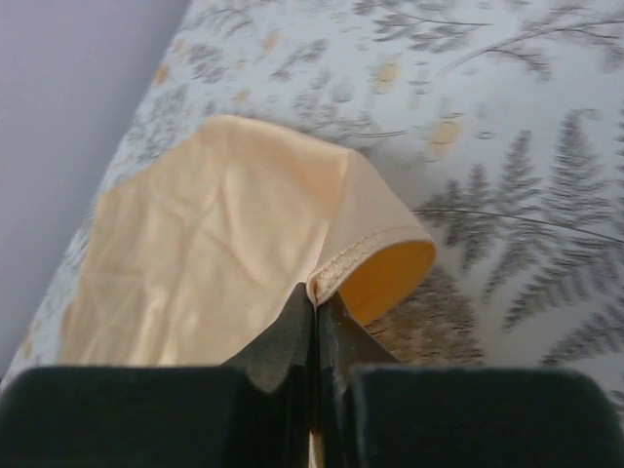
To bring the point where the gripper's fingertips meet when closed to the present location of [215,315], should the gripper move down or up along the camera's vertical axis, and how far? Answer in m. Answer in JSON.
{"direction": "down", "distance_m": 0.033}

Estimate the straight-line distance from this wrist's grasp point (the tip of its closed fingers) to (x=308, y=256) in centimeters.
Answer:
7.4

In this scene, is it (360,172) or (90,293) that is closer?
(360,172)

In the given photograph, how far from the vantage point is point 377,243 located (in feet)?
0.436

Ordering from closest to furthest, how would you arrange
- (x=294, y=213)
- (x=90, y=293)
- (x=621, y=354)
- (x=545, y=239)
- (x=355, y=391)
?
(x=355, y=391), (x=621, y=354), (x=545, y=239), (x=294, y=213), (x=90, y=293)

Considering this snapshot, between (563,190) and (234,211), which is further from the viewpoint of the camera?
(234,211)

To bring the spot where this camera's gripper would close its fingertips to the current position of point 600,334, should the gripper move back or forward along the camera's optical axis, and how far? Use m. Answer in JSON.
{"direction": "back", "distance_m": 0.023}

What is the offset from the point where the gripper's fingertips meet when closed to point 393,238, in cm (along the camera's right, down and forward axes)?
(2.5, -1.9, -1.3)

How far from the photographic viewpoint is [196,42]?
1.420ft

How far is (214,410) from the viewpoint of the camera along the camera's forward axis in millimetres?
31

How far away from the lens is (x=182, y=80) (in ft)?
1.410

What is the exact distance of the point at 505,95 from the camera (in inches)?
6.72

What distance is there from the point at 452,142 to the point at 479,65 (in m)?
0.036

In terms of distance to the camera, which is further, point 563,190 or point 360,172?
point 360,172

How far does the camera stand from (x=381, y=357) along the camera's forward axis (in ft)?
0.265

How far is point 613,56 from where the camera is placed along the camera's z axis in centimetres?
14.5

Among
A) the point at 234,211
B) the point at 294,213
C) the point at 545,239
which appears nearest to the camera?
the point at 545,239

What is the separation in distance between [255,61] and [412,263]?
9.45 inches

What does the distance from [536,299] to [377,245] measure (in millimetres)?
60

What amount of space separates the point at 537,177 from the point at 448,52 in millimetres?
82

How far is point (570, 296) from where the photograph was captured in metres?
0.134

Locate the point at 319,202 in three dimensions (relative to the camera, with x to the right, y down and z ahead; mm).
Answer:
(4, -17, 228)

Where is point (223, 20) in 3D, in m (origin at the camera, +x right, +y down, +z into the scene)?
(-0.083, -0.200, 0.398)

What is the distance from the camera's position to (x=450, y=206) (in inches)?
6.87

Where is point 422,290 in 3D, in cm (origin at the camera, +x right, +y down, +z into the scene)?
(4.6, 2.3, 17.3)

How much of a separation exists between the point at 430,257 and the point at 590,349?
0.194ft

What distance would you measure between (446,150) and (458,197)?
2.4cm
